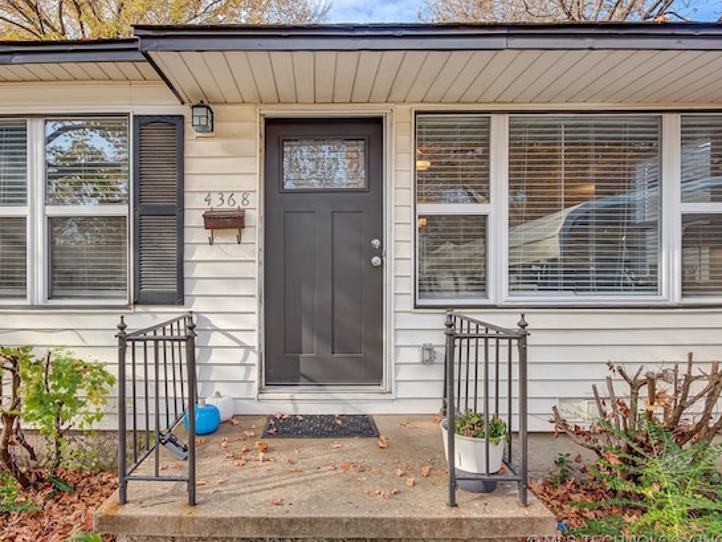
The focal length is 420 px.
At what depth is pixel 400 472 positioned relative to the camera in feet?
7.05

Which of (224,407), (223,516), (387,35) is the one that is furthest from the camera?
(224,407)

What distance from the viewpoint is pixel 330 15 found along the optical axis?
7.11 meters

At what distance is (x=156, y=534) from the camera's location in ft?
5.74

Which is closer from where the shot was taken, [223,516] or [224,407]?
[223,516]

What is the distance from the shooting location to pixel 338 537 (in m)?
1.79

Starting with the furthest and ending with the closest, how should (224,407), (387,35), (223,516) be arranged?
(224,407) > (387,35) > (223,516)

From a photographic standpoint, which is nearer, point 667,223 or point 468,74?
point 468,74

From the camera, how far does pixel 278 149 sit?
3.04 metres

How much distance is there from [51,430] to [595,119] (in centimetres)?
417

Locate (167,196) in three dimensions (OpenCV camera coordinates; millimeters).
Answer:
(-1363, -521, 2892)

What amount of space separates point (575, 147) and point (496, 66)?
1.00 metres

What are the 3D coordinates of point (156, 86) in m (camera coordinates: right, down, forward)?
(-1.44, -1.29, 2.89)

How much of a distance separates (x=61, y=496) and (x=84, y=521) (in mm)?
391

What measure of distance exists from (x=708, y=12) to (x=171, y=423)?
27.7 ft

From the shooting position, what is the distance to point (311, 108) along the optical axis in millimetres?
2940

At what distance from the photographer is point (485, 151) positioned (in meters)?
3.05

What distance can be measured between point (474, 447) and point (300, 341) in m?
1.48

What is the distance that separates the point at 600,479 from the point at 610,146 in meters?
2.25

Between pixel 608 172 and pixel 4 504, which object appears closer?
pixel 4 504

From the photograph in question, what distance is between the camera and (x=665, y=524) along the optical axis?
6.70 feet

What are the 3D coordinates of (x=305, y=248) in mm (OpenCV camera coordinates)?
(-409, -164, 3037)

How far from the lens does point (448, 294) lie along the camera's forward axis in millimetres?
3036
